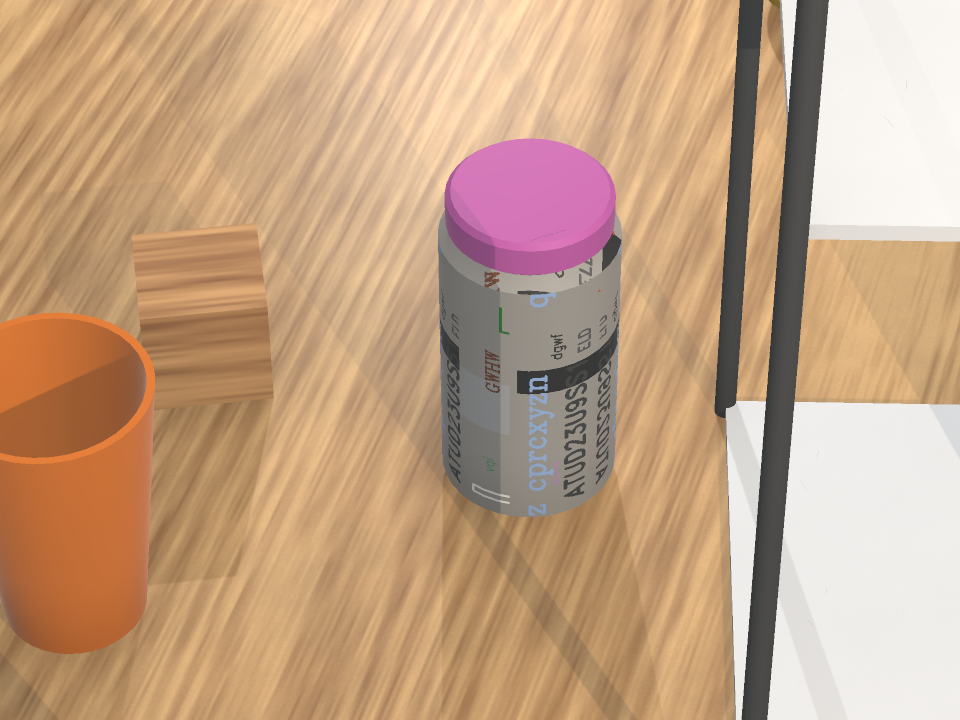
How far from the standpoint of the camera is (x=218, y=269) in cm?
125.9

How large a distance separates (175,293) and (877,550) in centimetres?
28.4

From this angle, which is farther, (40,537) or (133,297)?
(133,297)

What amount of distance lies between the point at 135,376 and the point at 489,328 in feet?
0.414

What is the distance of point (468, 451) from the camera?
121.1 cm

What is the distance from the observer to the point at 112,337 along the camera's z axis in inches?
45.16

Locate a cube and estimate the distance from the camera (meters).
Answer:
[204, 315], 1.242 meters

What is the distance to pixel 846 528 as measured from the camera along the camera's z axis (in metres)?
1.218

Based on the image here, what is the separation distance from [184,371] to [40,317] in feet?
0.391

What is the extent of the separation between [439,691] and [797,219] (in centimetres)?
33.5

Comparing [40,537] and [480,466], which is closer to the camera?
[40,537]

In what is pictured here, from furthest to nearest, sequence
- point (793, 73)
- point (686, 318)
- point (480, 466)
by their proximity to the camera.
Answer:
point (686, 318) → point (480, 466) → point (793, 73)

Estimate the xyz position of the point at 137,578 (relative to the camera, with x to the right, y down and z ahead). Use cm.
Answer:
(-12.3, 7.9, 117.5)

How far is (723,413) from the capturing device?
126.7cm

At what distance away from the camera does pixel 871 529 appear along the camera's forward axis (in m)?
1.218

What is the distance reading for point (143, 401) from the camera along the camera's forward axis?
1.120m

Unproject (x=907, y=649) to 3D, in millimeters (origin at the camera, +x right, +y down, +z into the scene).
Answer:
(154, 104, 1175)

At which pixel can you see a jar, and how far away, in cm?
(529, 327), 115.5 cm

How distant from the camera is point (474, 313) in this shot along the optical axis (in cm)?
115.9
